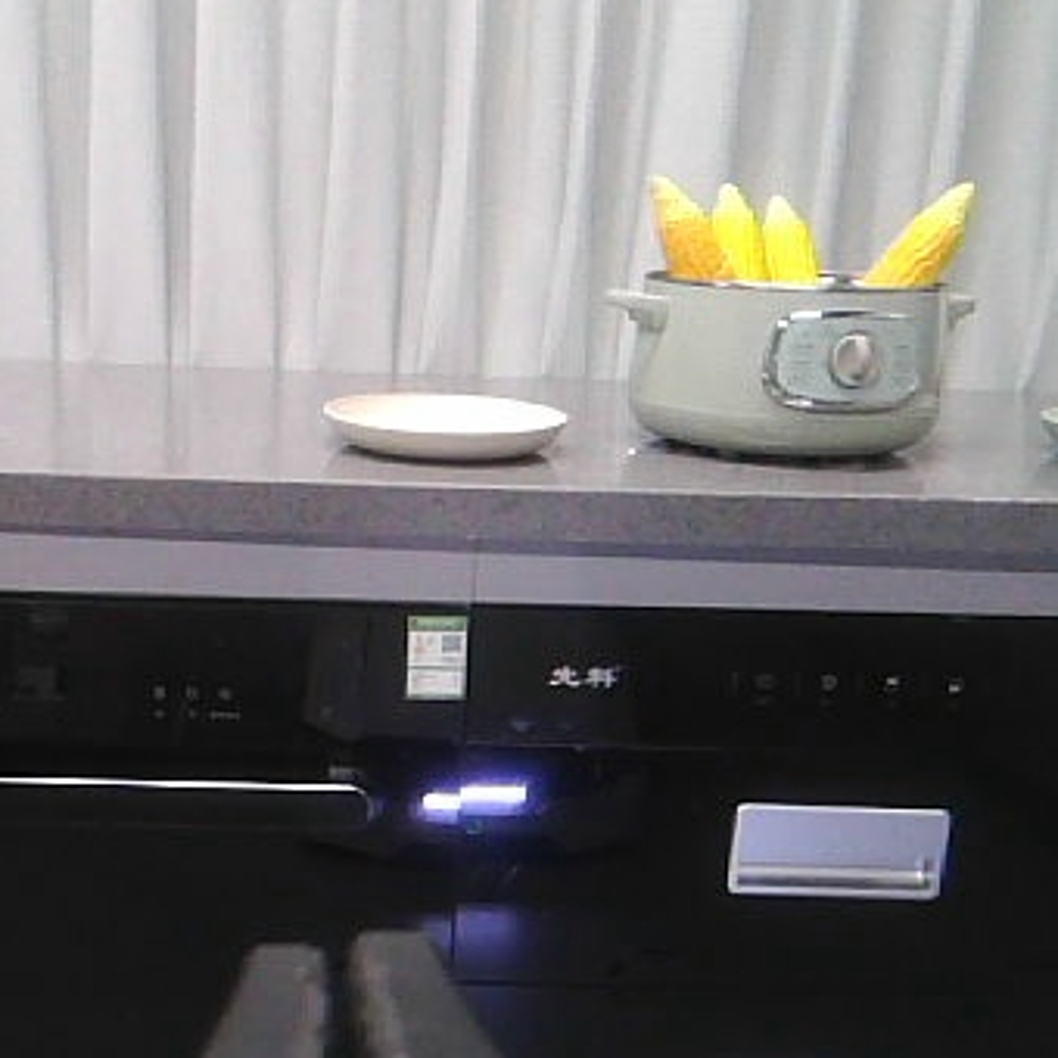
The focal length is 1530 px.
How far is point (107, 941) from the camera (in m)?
1.18
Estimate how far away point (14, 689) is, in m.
1.13
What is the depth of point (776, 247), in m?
1.33
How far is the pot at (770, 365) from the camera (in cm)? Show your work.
Actual size ~ 23.7 cm
Endpoints: (634, 361), (938, 371)
Size in the image = sqrt((938 - 634)**2 + (371 - 361)**2) = 304 px
Depth = focal length * actual size / size in the image = 1530 * 23.7 / 304 = 119.3 cm
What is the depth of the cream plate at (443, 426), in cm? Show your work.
Actual size ~ 17.8 cm
Endpoints: (334, 426), (564, 426)
Size in the image = 564 - 334 = 230 px
Depth = focal length * actual size / size in the image = 1530 * 17.8 / 230 = 118.4 cm
